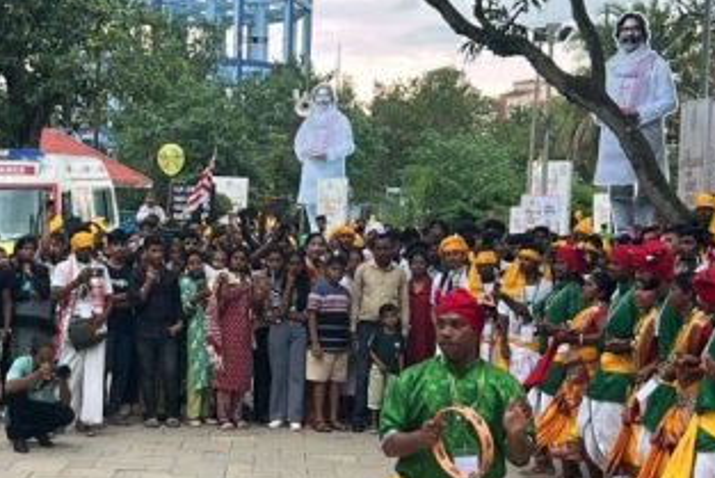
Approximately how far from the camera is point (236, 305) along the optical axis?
14744 mm

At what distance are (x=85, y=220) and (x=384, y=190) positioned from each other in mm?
34814

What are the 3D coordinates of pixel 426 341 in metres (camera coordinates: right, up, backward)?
(0.66, -1.01, -14.78)

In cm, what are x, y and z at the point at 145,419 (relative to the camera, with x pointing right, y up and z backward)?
(-217, -185, -1509)

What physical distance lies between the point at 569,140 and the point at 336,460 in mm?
33263

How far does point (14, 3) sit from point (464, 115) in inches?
1395

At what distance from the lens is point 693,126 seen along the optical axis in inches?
614

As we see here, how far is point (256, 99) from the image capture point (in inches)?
1837

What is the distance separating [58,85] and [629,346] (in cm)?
1547

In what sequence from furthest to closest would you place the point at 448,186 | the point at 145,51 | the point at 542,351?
the point at 448,186
the point at 145,51
the point at 542,351

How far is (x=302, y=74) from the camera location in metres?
51.4

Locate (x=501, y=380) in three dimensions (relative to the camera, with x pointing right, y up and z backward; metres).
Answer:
(0.58, -0.58, -6.21)

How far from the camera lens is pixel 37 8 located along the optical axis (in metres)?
23.9

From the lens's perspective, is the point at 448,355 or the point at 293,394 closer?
the point at 448,355

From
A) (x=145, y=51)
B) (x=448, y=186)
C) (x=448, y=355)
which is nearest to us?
(x=448, y=355)

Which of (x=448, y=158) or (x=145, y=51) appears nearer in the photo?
(x=145, y=51)

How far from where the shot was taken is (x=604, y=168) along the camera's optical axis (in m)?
16.4

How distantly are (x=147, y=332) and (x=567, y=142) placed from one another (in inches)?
1260

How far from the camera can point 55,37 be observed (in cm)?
2415

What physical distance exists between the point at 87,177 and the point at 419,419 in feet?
50.3

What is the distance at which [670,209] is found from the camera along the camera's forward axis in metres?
13.0

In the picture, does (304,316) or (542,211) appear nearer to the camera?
(304,316)

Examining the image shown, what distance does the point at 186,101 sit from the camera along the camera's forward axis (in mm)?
44437
